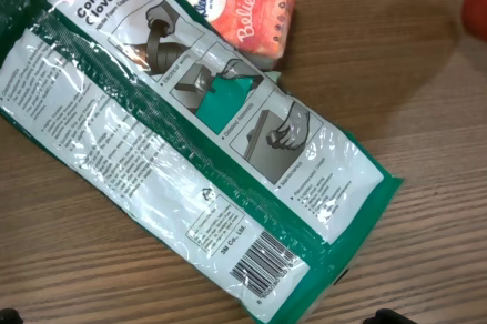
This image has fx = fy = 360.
If you read the image row by row starting at the top edge, which of the package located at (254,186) or the barcode comes up first?
The package

If pixel rows were numbered from the bottom of the photo upward, which of the barcode or the package would sit on a lower-numbered row?
The barcode

